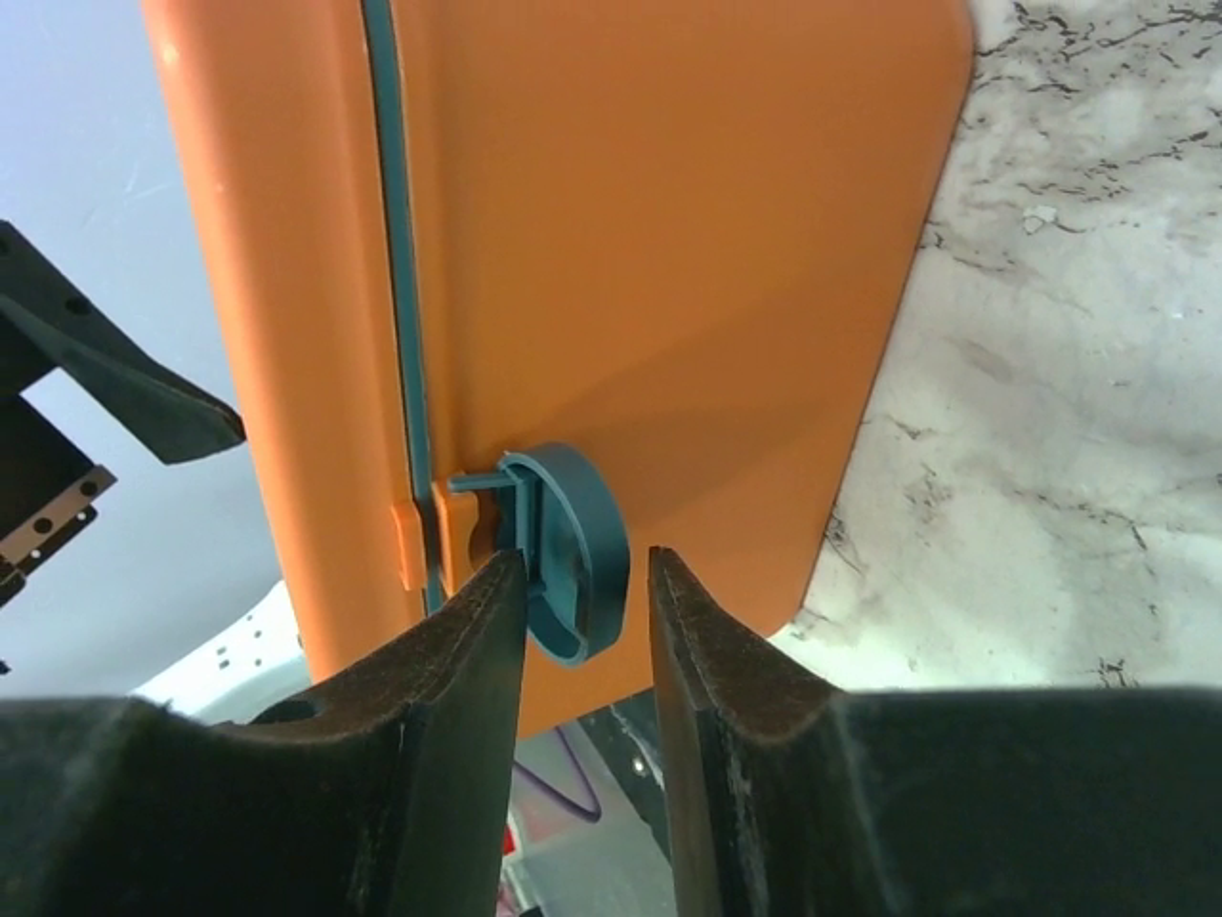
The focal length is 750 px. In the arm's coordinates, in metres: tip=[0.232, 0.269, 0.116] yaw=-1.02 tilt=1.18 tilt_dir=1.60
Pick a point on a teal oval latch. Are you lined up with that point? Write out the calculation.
Teal oval latch: pixel (558, 507)
Where the gripper would land if it went straight down: (585, 561)
Offset right in the picture ≈ -0.002 m
Offset up in the picture ≈ 0.012 m
Picture right, in the arm's axes = (cos(yaw), sin(yaw)) = (cos(-1.02), sin(-1.02)) = (0.523, -0.852)
Picture up, in the arm's axes = (-sin(yaw), cos(yaw)) = (0.852, 0.523)
Move = offset right * picture right + offset up * picture up = -0.002 * (0.523, -0.852) + 0.012 * (0.852, 0.523) = (0.009, 0.008) m
New position = tip + move = (0.232, 0.269) + (0.009, 0.008) = (0.241, 0.277) m
Length of the move = sqrt(0.009^2 + 0.008^2) = 0.012 m
Lined up (within 0.02 m)? 0.012 < 0.02, so yes
